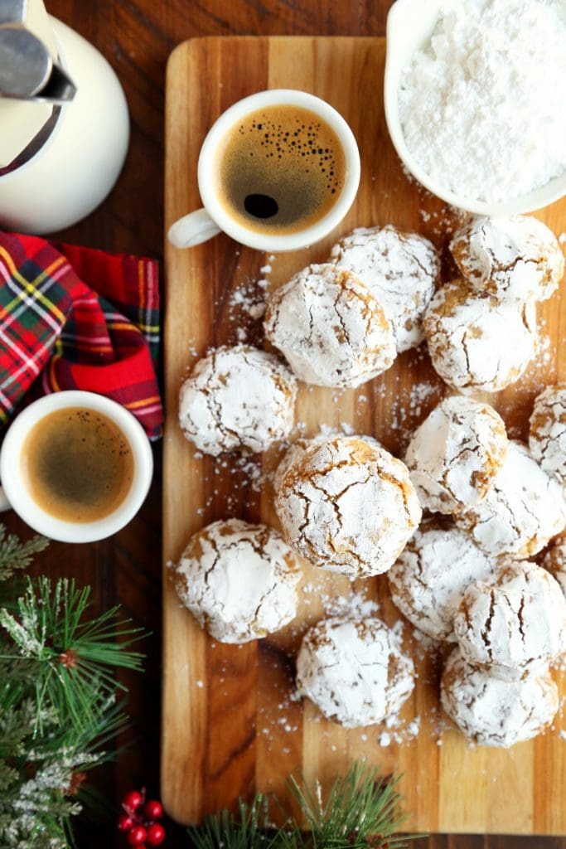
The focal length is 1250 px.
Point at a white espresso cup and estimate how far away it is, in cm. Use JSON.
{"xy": [211, 186], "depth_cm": 50.4}
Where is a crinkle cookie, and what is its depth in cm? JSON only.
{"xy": [349, 506], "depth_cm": 48.2}
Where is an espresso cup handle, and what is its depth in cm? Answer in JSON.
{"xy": [192, 229], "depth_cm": 50.6}
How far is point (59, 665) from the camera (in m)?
0.493
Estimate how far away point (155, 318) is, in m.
0.536
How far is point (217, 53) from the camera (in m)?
0.528
